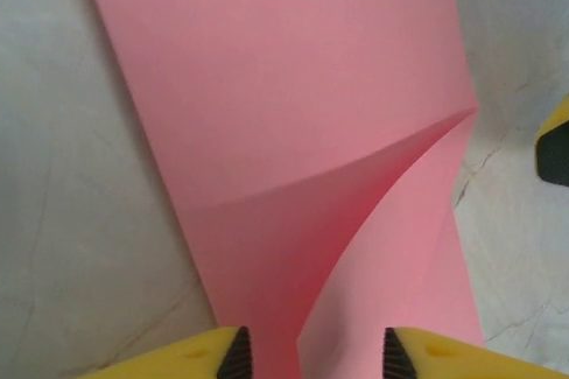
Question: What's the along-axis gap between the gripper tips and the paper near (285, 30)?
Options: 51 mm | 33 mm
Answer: 51 mm

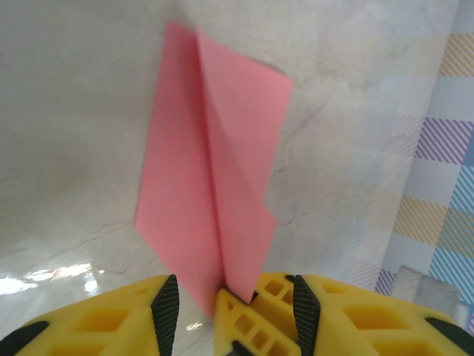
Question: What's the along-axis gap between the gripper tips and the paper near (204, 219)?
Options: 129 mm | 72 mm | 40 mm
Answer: 72 mm

